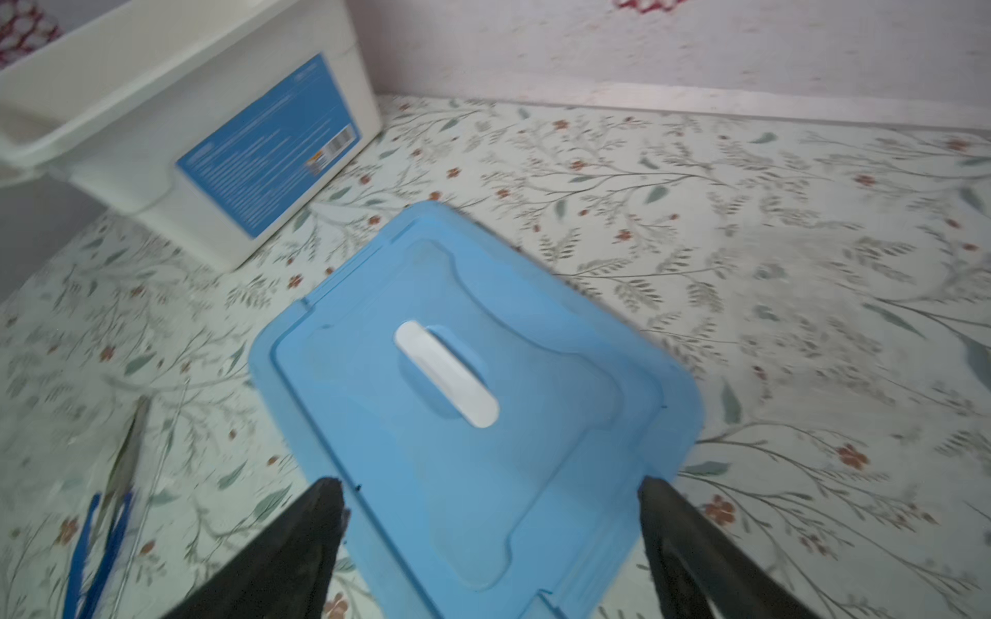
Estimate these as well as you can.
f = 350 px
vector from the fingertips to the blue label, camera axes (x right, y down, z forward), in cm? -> (-23.3, -19.6, 27.2)
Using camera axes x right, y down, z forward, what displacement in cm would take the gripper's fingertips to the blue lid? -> (0.5, 8.3, 12.5)
